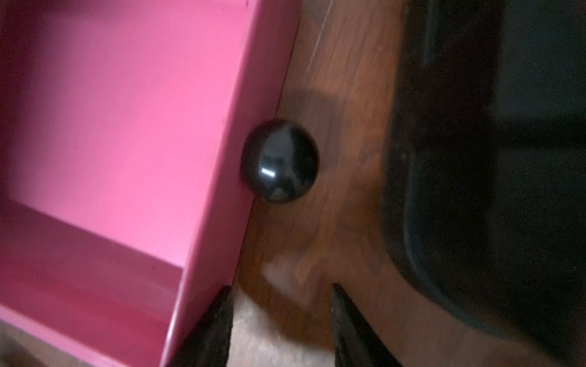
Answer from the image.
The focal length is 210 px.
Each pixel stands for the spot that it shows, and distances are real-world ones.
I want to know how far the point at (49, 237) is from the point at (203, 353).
I'd say 12.5 cm.

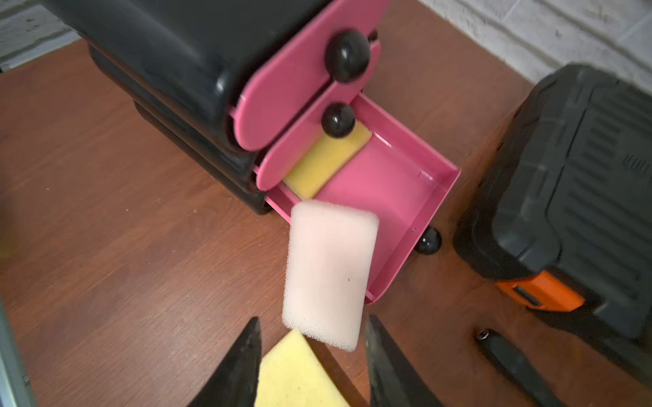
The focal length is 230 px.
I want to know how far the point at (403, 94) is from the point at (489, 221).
I'd say 22.0 cm.

